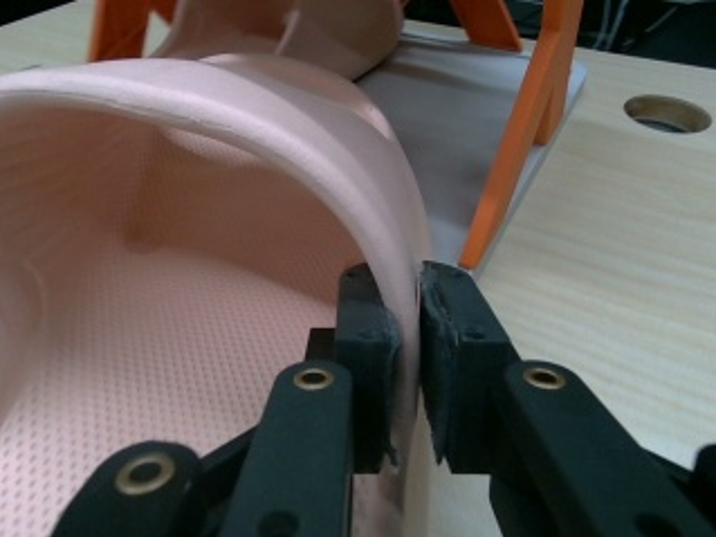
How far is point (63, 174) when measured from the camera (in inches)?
4.50

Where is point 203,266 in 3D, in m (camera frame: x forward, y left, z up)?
(0.148, 0.047, 0.001)

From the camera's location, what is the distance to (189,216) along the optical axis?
0.15 metres

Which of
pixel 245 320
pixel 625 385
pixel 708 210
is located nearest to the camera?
pixel 245 320

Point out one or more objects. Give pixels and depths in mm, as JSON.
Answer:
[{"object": "orange leg", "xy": [519, 135], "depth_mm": 178}]

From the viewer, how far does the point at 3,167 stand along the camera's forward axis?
0.10 meters

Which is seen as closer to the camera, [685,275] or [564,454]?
[564,454]

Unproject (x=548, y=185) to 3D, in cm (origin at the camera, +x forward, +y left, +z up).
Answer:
(25.1, -9.8, 4.3)

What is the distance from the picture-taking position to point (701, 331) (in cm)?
18.4

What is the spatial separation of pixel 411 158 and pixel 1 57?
0.37 m

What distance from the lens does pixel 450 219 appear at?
0.700ft

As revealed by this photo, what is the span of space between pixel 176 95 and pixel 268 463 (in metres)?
0.06

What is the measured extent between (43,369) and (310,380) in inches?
3.39

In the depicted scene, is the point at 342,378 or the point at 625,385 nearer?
the point at 342,378

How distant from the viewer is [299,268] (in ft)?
0.50

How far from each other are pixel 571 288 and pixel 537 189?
68mm

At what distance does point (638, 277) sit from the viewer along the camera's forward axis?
0.669ft

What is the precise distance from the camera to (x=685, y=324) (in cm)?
18.7
